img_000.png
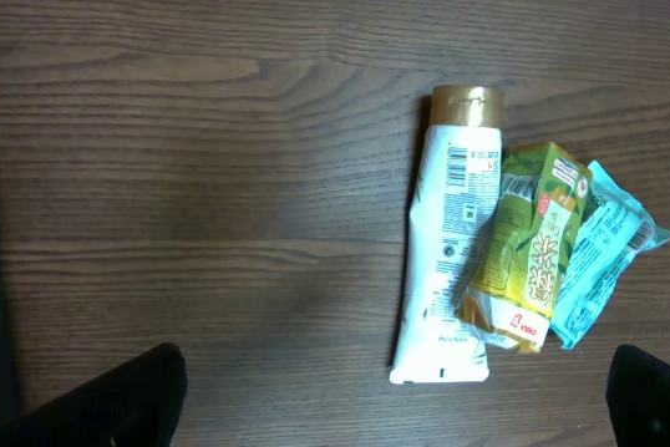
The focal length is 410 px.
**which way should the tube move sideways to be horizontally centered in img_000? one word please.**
left

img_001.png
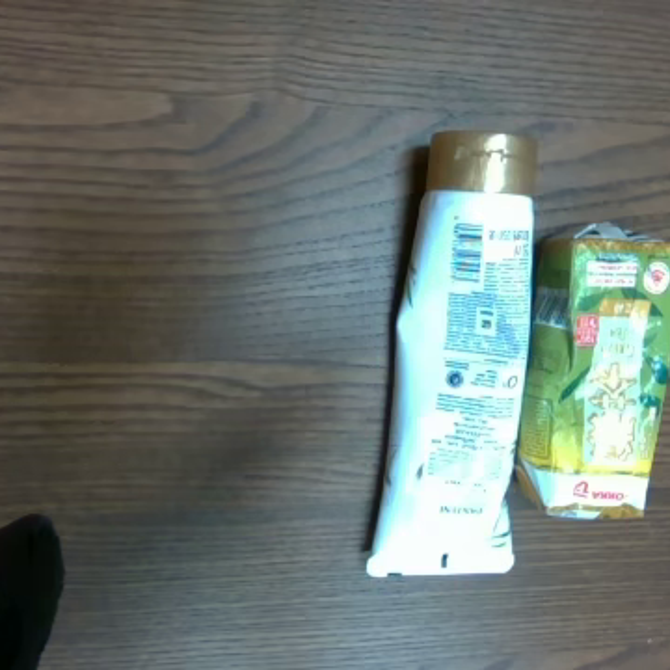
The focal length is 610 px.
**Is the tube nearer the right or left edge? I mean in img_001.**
right

